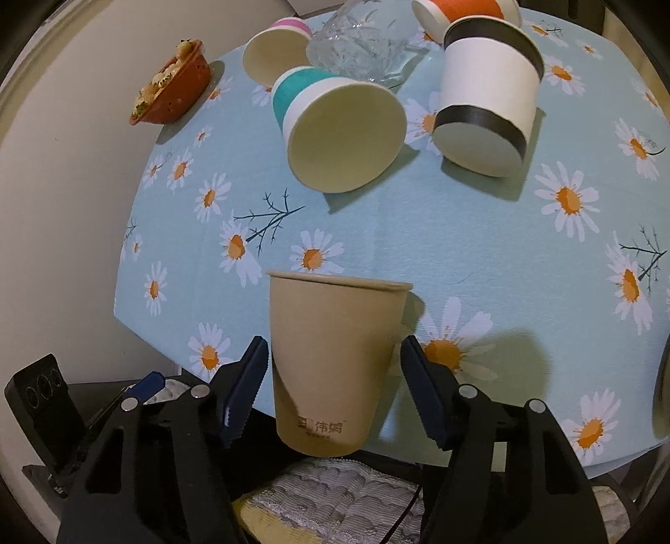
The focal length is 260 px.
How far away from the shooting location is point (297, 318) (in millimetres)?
97

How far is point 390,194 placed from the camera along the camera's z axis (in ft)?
0.516

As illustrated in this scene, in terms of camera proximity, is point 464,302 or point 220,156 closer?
point 464,302

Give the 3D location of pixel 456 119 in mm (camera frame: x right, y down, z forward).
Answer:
(60, -76, 95)

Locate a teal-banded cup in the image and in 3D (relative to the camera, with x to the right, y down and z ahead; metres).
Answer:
[339, 129], at (0.004, -0.078, 0.120)

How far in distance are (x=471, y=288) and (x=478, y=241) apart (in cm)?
2.8

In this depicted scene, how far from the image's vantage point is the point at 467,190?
13.7 cm

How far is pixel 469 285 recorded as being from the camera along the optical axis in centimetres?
13.1

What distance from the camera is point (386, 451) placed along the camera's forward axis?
5.28 inches

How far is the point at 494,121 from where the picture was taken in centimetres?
8.5

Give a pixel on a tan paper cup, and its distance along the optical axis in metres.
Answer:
(335, 364), 0.095 metres

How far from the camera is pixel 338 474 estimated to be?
1.166ft

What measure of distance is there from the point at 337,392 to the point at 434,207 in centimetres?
11.8

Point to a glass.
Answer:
(359, 42)

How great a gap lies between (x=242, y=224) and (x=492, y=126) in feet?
0.635

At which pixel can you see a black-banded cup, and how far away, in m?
[485, 104], 0.084 m

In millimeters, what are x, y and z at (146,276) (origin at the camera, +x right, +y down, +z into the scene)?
(-241, -2, 272)

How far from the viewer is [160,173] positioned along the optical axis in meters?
0.305

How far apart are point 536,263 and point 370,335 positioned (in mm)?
110

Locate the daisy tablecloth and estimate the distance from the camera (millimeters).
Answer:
(481, 234), 131 millimeters

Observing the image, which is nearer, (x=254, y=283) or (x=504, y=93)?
(x=504, y=93)

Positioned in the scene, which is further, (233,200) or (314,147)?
(233,200)

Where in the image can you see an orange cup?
(465, 13)
